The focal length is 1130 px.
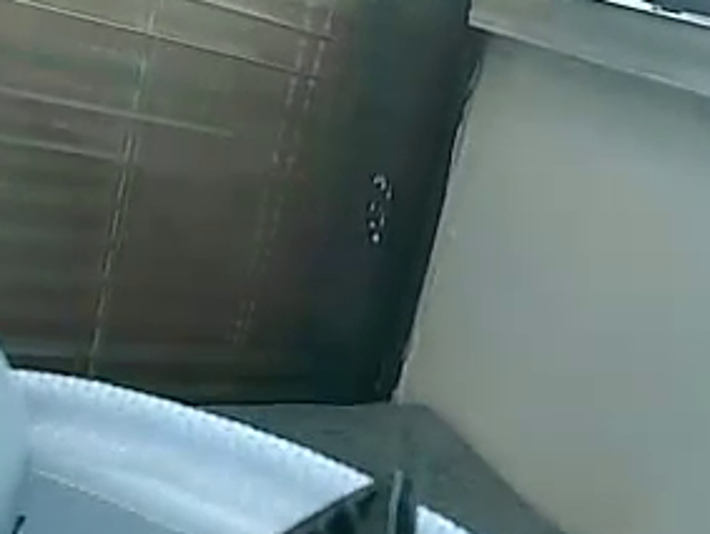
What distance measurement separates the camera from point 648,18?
1.643 ft

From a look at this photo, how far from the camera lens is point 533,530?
23.64 inches

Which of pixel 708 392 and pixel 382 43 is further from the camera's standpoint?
pixel 382 43

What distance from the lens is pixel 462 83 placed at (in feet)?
2.178

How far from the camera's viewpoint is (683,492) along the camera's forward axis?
20.71 inches

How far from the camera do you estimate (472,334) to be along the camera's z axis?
65.8 centimetres

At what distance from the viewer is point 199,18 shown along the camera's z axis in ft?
1.912

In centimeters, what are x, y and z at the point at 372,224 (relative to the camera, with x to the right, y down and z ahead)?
(1.0, -2.5, 66.6)

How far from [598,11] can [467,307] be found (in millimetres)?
202

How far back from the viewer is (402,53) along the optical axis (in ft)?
2.102

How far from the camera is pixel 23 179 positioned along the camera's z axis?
22.42 inches

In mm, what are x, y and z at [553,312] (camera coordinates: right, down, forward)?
(106, 24, 597)

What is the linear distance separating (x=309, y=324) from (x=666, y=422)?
0.230 m

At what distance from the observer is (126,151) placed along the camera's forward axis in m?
0.588

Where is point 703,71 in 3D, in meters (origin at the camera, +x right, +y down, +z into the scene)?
(0.151, -0.086, 0.481)

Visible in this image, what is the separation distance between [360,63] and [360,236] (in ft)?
0.333

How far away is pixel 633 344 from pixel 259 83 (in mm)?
238

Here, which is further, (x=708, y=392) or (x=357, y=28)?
(x=357, y=28)

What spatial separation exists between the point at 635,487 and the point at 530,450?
0.079m

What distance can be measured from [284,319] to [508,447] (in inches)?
5.87
